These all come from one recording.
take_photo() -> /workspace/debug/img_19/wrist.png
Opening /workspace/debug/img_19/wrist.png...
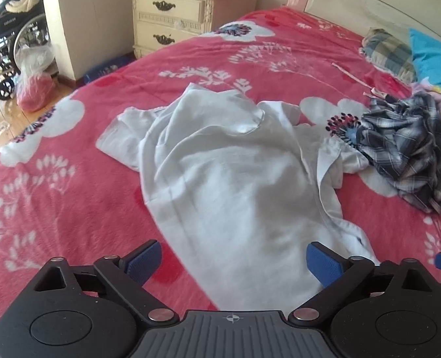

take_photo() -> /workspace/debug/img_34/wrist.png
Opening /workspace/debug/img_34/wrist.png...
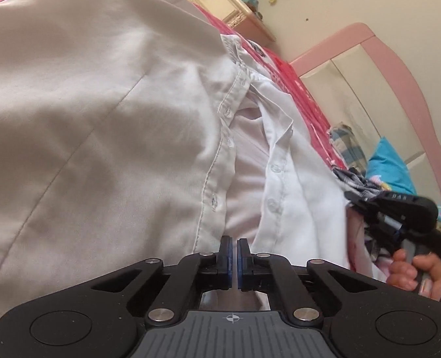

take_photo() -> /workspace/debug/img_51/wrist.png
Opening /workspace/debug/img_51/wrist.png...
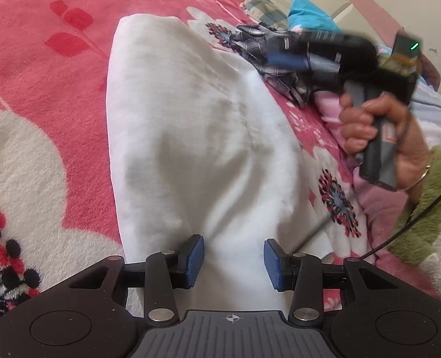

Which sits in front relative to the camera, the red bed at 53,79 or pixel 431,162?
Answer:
red bed at 53,79
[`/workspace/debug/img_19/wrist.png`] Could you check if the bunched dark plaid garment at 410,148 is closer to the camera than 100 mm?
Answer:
no
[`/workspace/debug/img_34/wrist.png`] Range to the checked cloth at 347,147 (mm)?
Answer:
838
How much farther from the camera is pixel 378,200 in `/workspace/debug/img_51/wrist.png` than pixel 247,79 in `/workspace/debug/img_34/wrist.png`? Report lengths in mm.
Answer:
76
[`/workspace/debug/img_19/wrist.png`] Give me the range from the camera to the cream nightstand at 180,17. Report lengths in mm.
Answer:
908
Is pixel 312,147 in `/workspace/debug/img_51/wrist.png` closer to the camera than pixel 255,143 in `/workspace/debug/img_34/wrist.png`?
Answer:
no
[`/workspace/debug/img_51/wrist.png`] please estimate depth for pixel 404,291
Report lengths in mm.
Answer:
57
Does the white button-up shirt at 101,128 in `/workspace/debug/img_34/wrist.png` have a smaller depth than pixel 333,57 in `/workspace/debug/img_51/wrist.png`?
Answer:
yes
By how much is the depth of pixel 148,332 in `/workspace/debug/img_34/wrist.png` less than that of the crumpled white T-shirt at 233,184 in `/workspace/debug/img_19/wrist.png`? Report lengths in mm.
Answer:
202
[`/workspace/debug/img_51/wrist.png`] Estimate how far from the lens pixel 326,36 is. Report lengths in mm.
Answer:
181
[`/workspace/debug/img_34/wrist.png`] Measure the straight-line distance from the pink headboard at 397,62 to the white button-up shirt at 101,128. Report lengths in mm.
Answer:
1326
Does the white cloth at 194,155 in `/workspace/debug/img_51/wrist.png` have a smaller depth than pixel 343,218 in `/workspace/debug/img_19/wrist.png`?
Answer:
yes
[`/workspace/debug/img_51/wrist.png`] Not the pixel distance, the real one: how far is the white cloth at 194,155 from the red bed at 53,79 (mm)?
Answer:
137
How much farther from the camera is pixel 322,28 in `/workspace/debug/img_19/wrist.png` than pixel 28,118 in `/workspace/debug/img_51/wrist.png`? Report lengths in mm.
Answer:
614
